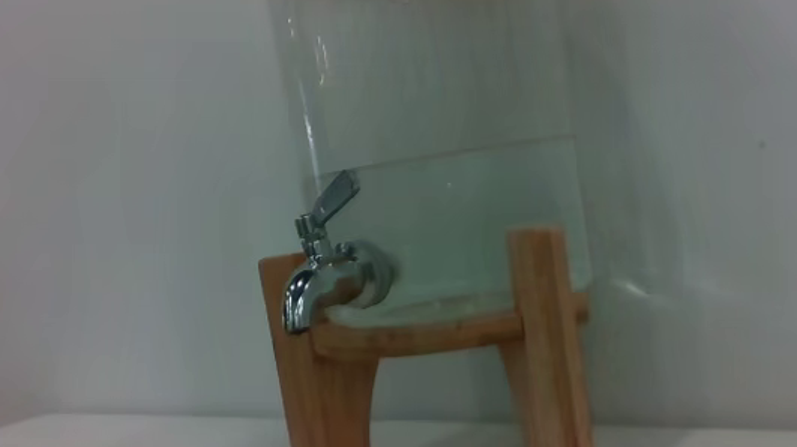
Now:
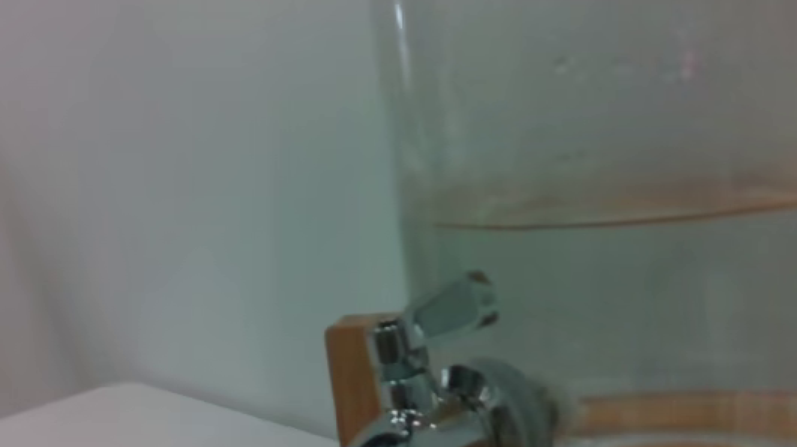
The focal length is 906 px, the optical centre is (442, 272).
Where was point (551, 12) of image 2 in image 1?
[377, 65]
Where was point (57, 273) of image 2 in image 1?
out of view
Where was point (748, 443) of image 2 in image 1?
[484, 268]
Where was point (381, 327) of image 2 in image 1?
[300, 218]
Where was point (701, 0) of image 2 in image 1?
[443, 58]
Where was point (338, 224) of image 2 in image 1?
[236, 249]
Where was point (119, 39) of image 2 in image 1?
[49, 130]
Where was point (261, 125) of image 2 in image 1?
[173, 183]
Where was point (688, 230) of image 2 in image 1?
[447, 163]
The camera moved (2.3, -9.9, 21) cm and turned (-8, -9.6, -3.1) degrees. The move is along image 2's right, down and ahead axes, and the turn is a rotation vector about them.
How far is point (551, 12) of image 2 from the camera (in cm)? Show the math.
Match in image 1: (377, 65)
Lens distortion: small
Without the rotation = (377, 65) rotated by (8, 9.6, 3.1) degrees = (545, -74)
Parallax in y = -74 - 12 = -86 px
Pixels from centre = -74 - 272 = -346 px
Depth = (focal length * move down - pixels from centre * move ahead) / parallax = (906 * (-9.9) - (-346) * 21) / (-86) = (-8969.4 - (-7266)) / (-86) = -1703.4 / (-86) = 19.8 cm
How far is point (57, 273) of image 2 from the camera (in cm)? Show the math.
Match in image 1: out of view, so can't triangulate
Depth by eye ~ 82.4 cm
